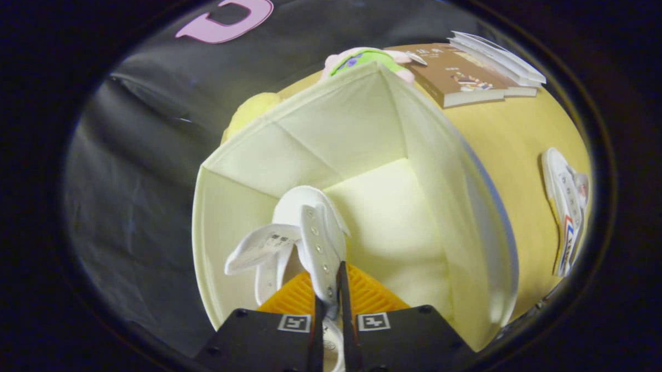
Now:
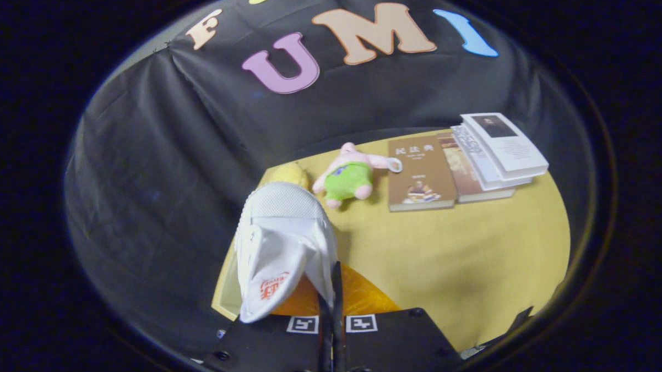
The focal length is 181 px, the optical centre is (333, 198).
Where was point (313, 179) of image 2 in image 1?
hidden
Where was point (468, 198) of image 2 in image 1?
[510, 92]
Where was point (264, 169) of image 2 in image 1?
[220, 136]
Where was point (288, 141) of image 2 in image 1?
[241, 89]
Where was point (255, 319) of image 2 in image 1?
on the gripper
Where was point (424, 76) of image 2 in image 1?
out of view
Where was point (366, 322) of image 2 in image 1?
on the gripper
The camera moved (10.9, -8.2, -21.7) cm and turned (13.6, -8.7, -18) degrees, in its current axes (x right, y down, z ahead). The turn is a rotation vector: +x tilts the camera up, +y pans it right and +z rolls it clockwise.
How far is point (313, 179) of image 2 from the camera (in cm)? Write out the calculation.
In image 1: hidden, so can't triangulate
Depth by eye: about 64.3 cm
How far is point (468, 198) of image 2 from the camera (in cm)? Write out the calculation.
In image 1: (510, 92)
Lens distortion: too large to triangulate
Depth by eye: about 33.2 cm
